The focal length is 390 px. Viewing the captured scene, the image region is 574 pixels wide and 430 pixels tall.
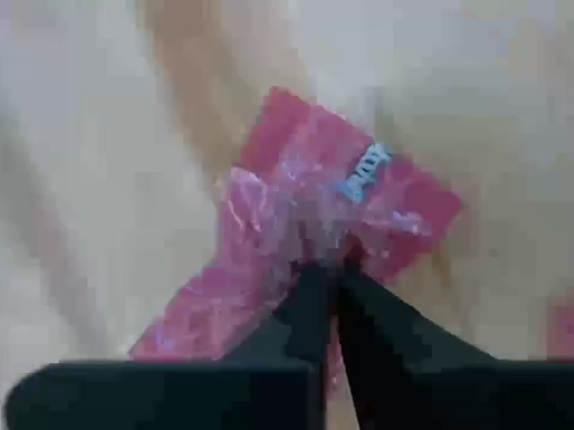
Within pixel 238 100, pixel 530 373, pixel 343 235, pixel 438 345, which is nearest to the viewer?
pixel 530 373

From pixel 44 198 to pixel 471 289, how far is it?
20.2cm

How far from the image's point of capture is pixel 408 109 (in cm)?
13.4

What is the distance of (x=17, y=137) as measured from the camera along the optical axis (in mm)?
207

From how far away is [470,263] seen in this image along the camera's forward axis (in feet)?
0.417

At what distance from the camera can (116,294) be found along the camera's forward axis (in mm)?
184

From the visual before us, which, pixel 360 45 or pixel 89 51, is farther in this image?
pixel 89 51

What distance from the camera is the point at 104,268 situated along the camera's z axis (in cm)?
18.6

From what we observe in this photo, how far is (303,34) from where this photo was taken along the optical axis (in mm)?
148

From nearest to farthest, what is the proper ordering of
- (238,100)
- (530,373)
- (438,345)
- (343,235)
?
(530,373), (438,345), (343,235), (238,100)

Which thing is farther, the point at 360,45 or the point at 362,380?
the point at 360,45

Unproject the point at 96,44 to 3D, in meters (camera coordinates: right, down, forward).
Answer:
(-0.090, -0.081, 0.186)

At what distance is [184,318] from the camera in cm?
12.1

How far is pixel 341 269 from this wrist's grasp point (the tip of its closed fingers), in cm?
0.9

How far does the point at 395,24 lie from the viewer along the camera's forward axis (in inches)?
5.32

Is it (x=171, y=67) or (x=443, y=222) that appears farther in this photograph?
(x=171, y=67)

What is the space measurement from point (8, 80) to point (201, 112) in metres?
0.122

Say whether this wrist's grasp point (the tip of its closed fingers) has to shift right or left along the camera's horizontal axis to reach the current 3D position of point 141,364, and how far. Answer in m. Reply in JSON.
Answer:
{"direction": "left", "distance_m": 0.027}

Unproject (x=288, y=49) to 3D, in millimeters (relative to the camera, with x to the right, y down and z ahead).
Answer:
(1, -64, 150)

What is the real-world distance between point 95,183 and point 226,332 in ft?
0.375

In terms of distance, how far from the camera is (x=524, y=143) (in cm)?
12.1

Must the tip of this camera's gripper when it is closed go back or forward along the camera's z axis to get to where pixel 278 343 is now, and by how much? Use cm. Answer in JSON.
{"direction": "back", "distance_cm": 4.6}

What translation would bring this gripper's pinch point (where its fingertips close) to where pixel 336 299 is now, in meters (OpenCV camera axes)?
(-0.002, 0.000, -0.017)

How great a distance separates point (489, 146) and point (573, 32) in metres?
0.041

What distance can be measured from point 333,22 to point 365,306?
112 mm

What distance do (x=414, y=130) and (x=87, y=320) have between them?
0.567 feet

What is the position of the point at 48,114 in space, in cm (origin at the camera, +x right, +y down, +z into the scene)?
(-12.0, -5.1, 19.8)
